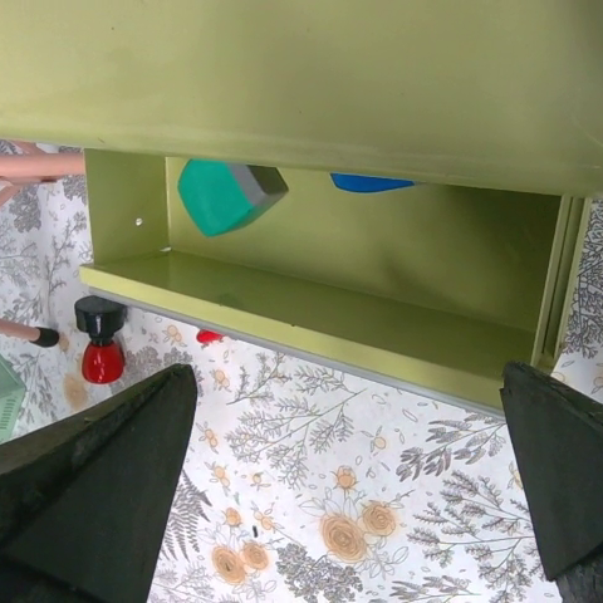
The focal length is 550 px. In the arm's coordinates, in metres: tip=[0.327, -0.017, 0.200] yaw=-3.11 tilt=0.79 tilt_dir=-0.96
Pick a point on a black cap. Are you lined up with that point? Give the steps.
Black cap: at (99, 314)
Where the gripper would land, going straight down: (475, 293)
Error right in the image ≈ -0.336 m
Error up in the image ≈ -0.060 m
Image right, in the arm's axes = (cos(yaw), sin(yaw)) = (cos(-3.11), sin(-3.11)) = (-1.000, -0.032)
Image up, in the arm's axes = (-sin(yaw), cos(yaw)) = (0.032, -1.000)
Move = error right × image right + error up × image up = -0.336 × (-1.000, -0.032) + (-0.060) × (0.032, -1.000) = (0.334, 0.071) m
New position = tip + move = (0.327, -0.017) + (0.334, 0.071) = (0.661, 0.054) m
Length of the move = √(0.334² + 0.071²) = 0.341 m
Lined up (within 0.02 m)? 0.341 ≥ 0.02, so no
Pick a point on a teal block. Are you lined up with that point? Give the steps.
Teal block: at (228, 194)
Where the gripper would land, going straight down: (475, 293)
Error right in the image ≈ -0.122 m
Error up in the image ≈ 0.044 m
Image right, in the arm's axes = (cos(yaw), sin(yaw)) = (cos(-3.11), sin(-3.11)) = (-1.000, -0.032)
Image up, in the arm's axes = (-sin(yaw), cos(yaw)) = (0.032, -1.000)
Move = error right × image right + error up × image up = -0.122 × (-1.000, -0.032) + 0.044 × (0.032, -1.000) = (0.123, -0.040) m
New position = tip + move = (0.327, -0.017) + (0.123, -0.040) = (0.450, -0.057) m
Length of the move = √(0.123² + (-0.040)²) = 0.129 m
Lined up (within 0.02 m)? 0.129 ≥ 0.02, so no
